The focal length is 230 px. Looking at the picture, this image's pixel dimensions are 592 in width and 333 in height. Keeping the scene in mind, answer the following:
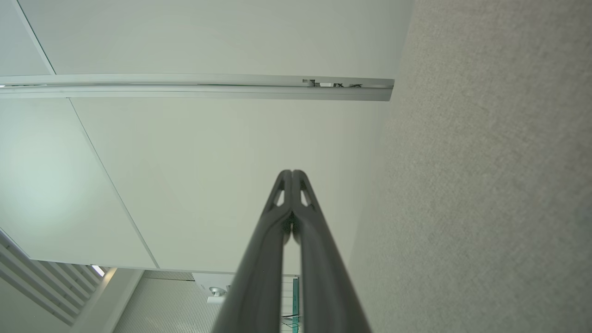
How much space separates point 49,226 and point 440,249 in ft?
5.38

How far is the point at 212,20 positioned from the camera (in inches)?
21.90

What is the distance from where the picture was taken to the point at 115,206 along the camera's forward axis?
0.98 meters

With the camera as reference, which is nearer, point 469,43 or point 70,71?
point 469,43

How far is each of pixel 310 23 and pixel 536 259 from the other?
598 mm

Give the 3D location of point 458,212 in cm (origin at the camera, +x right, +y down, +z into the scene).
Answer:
(14.1, 4.1, 19.1)

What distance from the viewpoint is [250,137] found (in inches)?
29.39

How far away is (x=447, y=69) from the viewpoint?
21.3 centimetres

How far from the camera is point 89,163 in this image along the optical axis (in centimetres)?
85.0

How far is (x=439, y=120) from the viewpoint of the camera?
22.3cm

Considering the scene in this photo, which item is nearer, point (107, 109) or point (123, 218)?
point (107, 109)

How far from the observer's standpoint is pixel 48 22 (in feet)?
1.86

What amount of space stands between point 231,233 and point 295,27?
877 mm

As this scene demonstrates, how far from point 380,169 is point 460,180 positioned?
203 mm

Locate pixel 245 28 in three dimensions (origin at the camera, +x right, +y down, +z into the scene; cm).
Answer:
(-12.3, -34.3, 56.4)

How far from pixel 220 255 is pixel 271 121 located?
2.666 feet

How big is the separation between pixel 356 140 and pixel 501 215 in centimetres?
60.3

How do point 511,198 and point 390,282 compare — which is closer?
point 511,198

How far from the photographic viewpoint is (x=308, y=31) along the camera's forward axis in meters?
0.56

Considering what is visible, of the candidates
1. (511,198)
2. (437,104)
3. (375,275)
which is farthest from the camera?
(375,275)

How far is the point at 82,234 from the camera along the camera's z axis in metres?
1.11

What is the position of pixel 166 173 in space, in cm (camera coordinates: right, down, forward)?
(-48.4, 3.3, 85.4)

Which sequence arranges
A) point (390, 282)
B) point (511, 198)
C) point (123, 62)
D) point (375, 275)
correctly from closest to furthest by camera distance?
point (511, 198) → point (390, 282) → point (375, 275) → point (123, 62)
